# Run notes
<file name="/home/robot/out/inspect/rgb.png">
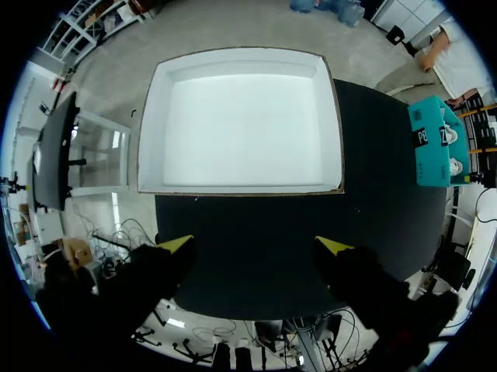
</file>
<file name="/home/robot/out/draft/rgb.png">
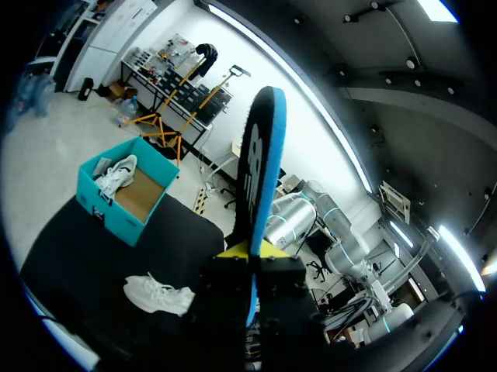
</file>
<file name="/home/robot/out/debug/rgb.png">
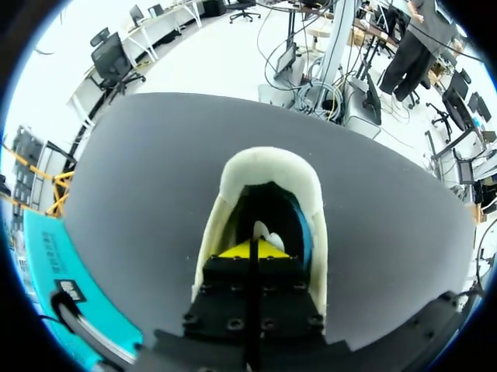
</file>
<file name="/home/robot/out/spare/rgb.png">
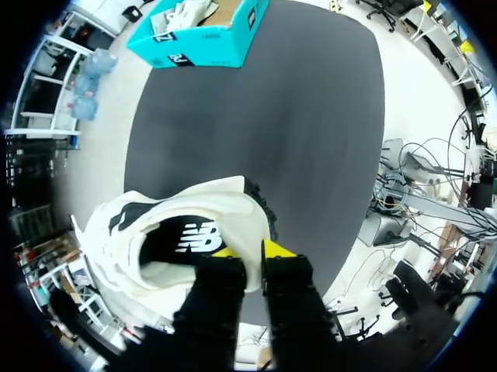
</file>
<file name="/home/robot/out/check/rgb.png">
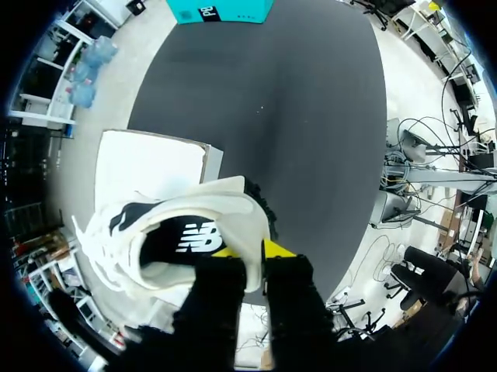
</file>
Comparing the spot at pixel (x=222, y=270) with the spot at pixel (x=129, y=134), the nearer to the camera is the spot at pixel (x=222, y=270).
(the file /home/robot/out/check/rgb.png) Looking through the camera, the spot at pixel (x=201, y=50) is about 318 millimetres away.
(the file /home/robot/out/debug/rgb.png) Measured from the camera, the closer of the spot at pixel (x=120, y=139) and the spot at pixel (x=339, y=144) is the spot at pixel (x=339, y=144).
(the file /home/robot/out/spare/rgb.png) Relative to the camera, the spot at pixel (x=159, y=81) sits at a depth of 352 millimetres.
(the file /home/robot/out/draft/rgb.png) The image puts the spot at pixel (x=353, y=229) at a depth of 569 millimetres.
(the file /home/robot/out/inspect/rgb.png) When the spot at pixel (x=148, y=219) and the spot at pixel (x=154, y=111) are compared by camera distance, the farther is the spot at pixel (x=148, y=219).
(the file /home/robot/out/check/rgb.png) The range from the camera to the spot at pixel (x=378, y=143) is 333 millimetres.
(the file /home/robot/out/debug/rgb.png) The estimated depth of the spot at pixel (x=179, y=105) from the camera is 244 millimetres.
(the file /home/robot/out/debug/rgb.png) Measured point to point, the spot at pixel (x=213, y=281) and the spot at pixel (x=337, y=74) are 1161 millimetres apart.
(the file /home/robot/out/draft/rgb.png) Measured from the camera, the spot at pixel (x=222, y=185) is 3302 millimetres away.
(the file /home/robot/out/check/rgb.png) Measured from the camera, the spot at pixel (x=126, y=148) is 247 millimetres away.
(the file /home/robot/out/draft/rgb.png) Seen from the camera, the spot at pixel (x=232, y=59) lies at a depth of 2543 millimetres.
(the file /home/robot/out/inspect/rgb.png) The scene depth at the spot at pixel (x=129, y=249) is 1155 millimetres.
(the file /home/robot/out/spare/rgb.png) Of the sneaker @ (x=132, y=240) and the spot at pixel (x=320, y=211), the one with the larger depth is the spot at pixel (x=320, y=211).
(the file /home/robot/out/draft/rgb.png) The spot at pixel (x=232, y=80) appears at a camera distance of 2718 millimetres.
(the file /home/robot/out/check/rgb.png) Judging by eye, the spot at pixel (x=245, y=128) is 338 millimetres from the camera.
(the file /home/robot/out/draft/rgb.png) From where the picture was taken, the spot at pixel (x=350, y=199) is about 4534 millimetres away.
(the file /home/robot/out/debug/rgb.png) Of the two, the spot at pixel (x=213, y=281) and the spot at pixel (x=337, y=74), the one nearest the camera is the spot at pixel (x=213, y=281).
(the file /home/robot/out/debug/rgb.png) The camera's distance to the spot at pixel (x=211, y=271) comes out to 72 millimetres.
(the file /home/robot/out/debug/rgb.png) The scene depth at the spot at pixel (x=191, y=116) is 230 millimetres.
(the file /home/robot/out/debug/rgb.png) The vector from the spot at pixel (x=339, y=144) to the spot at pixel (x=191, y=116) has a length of 221 millimetres.
